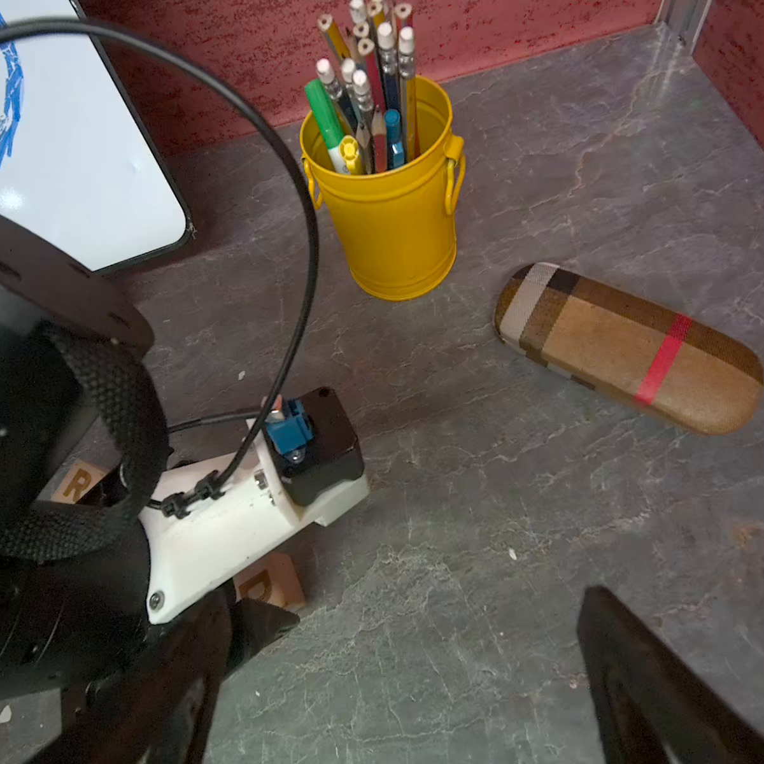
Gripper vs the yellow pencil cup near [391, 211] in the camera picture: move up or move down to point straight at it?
Up.
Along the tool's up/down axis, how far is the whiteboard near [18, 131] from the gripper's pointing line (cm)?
Up: 9.5 cm.
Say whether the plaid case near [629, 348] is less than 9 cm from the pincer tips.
No.
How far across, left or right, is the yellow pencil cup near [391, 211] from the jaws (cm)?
Left: 0.7 cm.
